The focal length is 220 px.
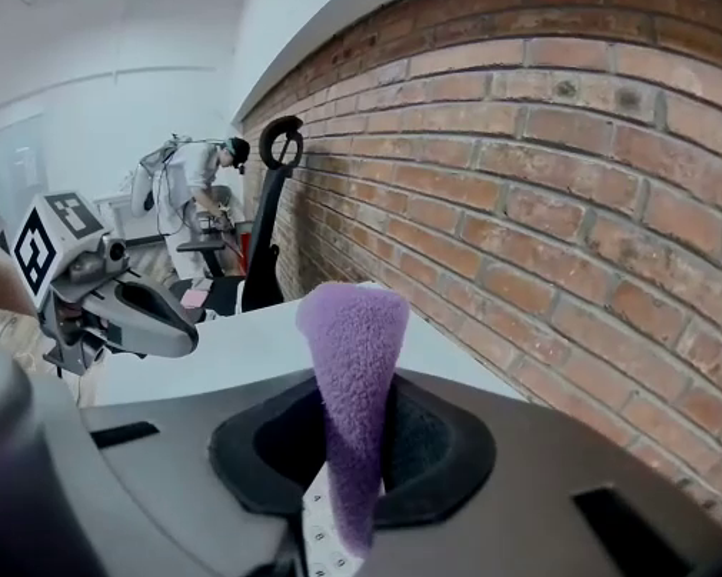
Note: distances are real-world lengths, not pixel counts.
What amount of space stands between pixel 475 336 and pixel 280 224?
45.28 inches

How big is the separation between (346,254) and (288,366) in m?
0.410

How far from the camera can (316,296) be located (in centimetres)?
9.1

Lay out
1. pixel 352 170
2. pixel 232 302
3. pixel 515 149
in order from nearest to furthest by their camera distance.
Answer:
pixel 515 149, pixel 352 170, pixel 232 302

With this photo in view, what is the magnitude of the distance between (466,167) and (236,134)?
2897 mm

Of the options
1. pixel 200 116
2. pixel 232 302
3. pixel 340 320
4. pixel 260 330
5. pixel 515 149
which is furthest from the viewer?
pixel 200 116

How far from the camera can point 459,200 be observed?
13.06 inches

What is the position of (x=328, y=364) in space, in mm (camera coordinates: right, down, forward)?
(-12, 29, 81)

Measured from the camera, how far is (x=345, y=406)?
77 mm

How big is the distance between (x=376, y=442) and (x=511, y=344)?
34.1 cm

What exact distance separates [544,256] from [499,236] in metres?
0.073

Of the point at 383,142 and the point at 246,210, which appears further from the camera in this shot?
the point at 246,210

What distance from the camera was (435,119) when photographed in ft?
1.024

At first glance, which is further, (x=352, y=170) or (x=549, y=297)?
(x=352, y=170)

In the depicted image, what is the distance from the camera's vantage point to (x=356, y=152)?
506mm

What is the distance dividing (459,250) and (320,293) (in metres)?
0.336

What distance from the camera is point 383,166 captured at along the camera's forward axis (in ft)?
1.464

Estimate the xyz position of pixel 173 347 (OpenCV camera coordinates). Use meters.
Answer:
(-0.160, 0.056, 0.151)

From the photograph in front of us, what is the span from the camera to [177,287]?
0.869 metres

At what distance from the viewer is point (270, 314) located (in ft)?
1.357

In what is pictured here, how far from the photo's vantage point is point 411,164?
0.387 meters

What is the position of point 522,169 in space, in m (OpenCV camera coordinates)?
(0.232, -0.162, 0.236)

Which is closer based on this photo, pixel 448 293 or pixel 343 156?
pixel 448 293
